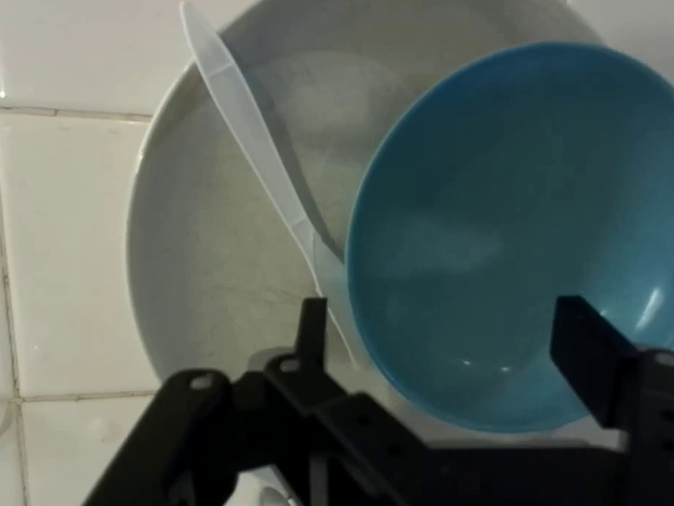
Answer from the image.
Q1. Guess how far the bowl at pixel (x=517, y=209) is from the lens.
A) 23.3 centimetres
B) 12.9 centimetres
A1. A) 23.3 centimetres

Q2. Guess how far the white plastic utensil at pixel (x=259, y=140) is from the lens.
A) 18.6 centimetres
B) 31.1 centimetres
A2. A) 18.6 centimetres

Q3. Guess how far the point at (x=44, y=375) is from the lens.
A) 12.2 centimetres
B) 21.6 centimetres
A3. B) 21.6 centimetres

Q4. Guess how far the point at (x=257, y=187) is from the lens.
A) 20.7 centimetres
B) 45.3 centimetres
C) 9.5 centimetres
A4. A) 20.7 centimetres

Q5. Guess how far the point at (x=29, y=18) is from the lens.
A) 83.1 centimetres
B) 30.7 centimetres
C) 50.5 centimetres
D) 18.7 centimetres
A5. D) 18.7 centimetres

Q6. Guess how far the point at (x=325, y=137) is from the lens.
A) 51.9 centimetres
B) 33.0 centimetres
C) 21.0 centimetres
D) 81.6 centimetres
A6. C) 21.0 centimetres

